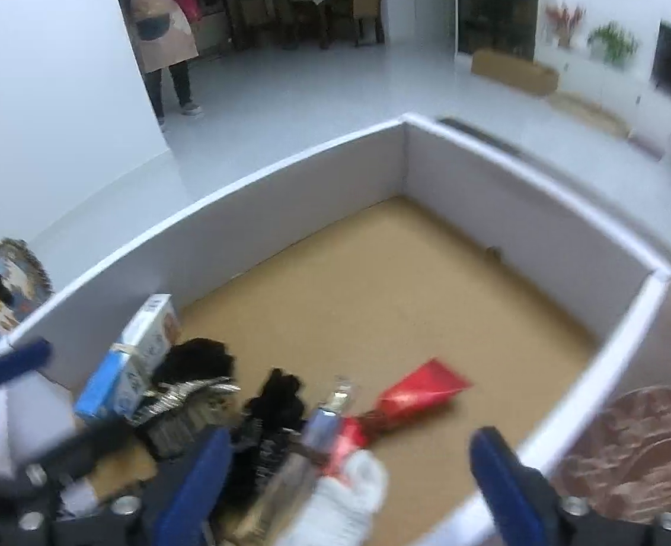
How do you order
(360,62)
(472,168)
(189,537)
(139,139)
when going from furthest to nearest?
(360,62)
(139,139)
(472,168)
(189,537)

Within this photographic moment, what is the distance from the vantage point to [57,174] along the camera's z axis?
5.689 feet

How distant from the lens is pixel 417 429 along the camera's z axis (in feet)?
0.770

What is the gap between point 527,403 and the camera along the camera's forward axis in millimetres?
236

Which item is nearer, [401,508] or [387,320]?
[401,508]

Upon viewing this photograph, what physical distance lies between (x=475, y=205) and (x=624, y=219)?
257 millimetres

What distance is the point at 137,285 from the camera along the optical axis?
12.19 inches

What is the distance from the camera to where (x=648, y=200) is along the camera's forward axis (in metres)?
1.301

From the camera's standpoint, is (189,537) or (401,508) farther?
(401,508)

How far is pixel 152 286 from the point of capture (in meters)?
0.319

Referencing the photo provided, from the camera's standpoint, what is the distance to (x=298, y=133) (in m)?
1.972

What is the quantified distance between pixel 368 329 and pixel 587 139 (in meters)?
2.247

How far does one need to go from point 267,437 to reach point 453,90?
2.676 metres

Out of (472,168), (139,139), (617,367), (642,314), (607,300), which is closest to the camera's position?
(617,367)

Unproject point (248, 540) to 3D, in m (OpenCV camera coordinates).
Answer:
(-0.058, 0.165, 0.180)

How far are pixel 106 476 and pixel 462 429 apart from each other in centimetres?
29.5

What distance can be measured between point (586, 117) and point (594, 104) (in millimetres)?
318

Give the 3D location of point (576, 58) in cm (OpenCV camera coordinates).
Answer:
(170.5, -167.9, 190.4)

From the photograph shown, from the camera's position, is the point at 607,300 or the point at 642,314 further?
the point at 607,300

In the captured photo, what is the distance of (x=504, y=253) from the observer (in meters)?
0.344

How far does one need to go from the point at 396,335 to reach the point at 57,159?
2379 millimetres

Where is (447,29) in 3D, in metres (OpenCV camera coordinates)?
(1.014, -2.391, 2.817)

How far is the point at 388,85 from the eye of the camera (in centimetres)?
243.1
